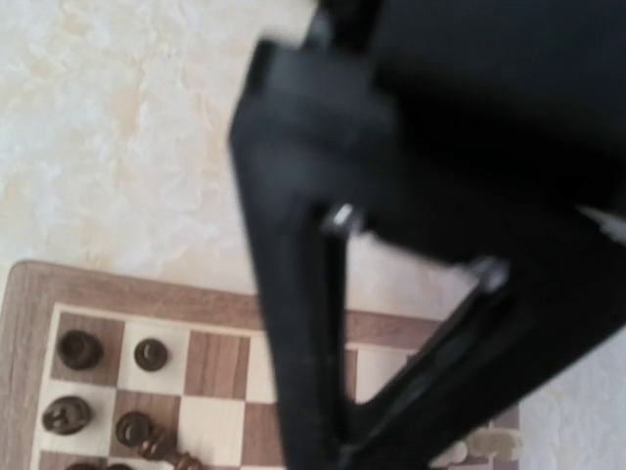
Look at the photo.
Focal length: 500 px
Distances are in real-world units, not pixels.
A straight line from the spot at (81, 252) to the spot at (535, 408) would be 12.1 in long.
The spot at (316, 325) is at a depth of 3.2 in.
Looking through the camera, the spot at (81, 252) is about 9.6 in away.
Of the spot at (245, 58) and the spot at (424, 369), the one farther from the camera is the spot at (245, 58).
